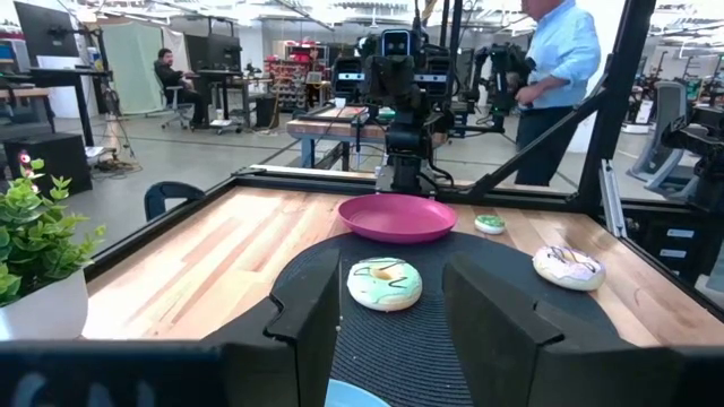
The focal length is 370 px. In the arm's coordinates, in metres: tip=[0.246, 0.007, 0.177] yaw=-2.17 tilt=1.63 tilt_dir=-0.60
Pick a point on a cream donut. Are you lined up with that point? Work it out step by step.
Cream donut: pixel (382, 278)
Spot straight below the gripper: below the picture
Gap right in the picture ~ 0.018 m
Gap up in the picture ~ 0.281 m
Picture right, in the arm's axes = (cos(yaw), sin(yaw)) = (cos(-2.17), sin(-2.17)) = (-0.564, -0.826)
Picture up, in the arm's axes = (-sin(yaw), cos(yaw)) = (0.826, -0.564)
Move = gap right * picture right + gap up * picture up = 0.018 * (-0.564, -0.826) + 0.281 * (0.826, -0.564) = (0.222, -0.173) m
Target = tip + move = (0.246, 0.007) + (0.222, -0.173) = (0.468, -0.166) m
Distance to move = sqrt(0.222**2 + (-0.173)**2) = 0.281 m
Lined up (within 0.02 m)? 0.281 >= 0.02, so no
